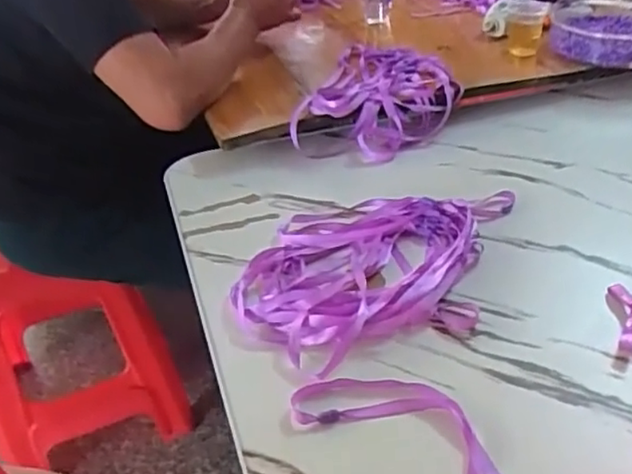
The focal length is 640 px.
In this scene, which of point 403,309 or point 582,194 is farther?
point 582,194

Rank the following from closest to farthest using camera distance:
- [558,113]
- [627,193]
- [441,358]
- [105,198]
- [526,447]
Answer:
[526,447] → [441,358] → [627,193] → [558,113] → [105,198]

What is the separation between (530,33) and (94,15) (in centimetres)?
64.7

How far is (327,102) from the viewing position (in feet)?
2.792

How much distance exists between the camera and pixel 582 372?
47.5cm

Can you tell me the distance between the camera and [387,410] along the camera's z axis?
1.531 ft

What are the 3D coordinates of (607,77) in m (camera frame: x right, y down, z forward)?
(0.463, -0.253, 0.976)

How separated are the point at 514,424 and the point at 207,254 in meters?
0.368

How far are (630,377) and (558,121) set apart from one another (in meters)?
0.493

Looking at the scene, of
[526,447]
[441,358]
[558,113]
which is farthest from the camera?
[558,113]

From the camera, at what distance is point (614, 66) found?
958mm

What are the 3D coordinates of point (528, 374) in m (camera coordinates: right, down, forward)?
(0.170, 0.109, 0.482)

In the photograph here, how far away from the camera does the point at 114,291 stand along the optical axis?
1.326 metres

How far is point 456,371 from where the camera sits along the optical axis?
19.44 inches

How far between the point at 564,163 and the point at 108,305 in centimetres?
94.3

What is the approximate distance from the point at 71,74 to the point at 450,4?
80.5 cm

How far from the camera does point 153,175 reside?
98.9 centimetres

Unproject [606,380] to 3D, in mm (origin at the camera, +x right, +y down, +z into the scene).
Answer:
(229, 112, 468)

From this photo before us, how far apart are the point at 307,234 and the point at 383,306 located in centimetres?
15.0

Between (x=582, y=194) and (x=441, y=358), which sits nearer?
(x=441, y=358)

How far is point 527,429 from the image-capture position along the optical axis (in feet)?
1.421

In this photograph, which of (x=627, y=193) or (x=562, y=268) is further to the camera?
(x=627, y=193)

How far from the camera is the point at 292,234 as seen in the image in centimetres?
68.0
